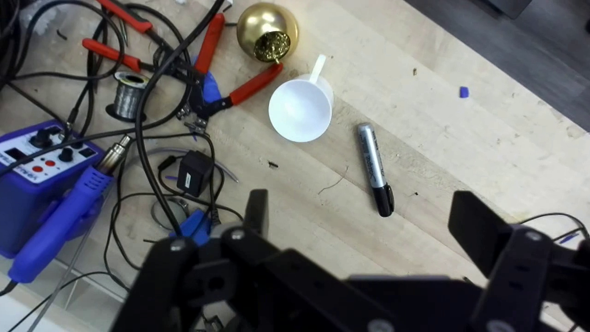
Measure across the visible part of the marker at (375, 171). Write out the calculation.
True span: about 14.0 cm
Edges: (361, 123), (389, 216)
Apparent span = sqrt((389 - 361)^2 + (216 - 123)^2) = 97 px
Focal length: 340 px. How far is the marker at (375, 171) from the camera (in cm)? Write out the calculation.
Depth = focal length * true span / apparent span = 340 * 14.0 / 97 = 49.1 cm
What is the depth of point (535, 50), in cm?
121.0
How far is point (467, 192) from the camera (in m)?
0.152
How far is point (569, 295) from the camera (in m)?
0.113
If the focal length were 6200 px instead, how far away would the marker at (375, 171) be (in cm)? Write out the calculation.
Depth = focal length * true span / apparent span = 6200 * 14.0 / 97 = 894.8 cm
